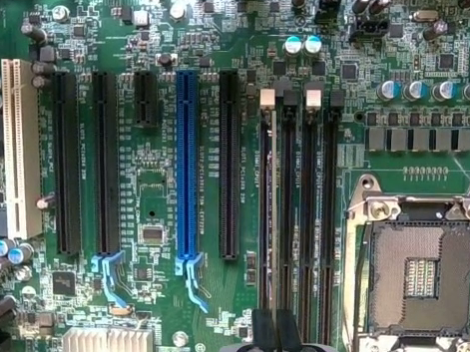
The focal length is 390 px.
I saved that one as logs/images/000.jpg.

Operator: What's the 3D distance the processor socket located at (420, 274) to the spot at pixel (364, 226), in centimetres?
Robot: 3.7 cm.
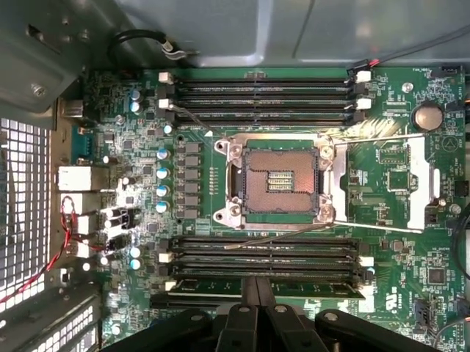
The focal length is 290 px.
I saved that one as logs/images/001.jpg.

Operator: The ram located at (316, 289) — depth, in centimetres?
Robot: 20.7 cm.
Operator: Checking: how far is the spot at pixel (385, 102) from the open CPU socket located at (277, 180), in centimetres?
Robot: 10.5 cm.
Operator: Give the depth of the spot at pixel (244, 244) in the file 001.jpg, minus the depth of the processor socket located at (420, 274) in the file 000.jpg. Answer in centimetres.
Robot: 3.2 cm.
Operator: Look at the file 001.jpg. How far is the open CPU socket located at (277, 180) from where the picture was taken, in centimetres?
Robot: 22.8 cm.
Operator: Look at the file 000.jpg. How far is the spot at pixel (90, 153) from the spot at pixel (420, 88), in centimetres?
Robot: 16.3 cm.
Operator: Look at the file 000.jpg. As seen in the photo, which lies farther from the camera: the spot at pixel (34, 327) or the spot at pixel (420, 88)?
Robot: The spot at pixel (34, 327).
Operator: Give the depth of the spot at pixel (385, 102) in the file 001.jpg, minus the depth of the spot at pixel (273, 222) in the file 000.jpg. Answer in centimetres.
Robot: 3.4 cm.
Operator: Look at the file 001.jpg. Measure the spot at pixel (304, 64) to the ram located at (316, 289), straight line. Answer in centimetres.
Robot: 17.0 cm.
